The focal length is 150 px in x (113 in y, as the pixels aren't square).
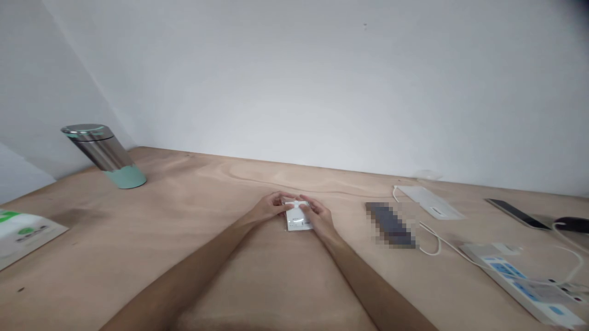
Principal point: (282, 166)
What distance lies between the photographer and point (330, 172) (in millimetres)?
662

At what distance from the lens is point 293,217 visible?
0.383 m

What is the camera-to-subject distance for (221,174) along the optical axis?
53.2 cm

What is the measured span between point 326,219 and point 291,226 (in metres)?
0.095

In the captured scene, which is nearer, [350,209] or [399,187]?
[350,209]

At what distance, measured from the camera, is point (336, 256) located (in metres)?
0.308

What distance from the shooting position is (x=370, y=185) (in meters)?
0.624

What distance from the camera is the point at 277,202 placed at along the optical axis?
41.3cm

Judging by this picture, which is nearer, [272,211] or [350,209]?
[272,211]

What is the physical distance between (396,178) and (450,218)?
26.8 cm

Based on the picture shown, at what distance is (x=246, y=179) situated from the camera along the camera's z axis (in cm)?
52.4

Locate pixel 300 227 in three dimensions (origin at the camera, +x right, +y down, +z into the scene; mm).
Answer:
(47, 209, 374)

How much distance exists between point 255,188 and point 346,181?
0.384 m

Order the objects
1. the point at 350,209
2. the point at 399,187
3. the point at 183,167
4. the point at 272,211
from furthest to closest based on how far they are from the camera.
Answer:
the point at 399,187 > the point at 183,167 > the point at 350,209 > the point at 272,211

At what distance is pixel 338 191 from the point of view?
1.798ft

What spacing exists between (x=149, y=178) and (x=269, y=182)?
390 millimetres

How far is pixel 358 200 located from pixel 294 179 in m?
0.251

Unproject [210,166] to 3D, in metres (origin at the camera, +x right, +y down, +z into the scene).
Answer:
(-0.282, 0.003, 0.569)

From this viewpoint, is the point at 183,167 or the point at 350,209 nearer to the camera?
the point at 350,209

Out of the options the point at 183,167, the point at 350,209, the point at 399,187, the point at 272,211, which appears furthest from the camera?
the point at 399,187

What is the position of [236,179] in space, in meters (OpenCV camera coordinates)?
(-0.165, 0.063, 0.515)

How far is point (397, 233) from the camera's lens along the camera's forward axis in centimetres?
44.7

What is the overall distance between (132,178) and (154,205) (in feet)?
0.401
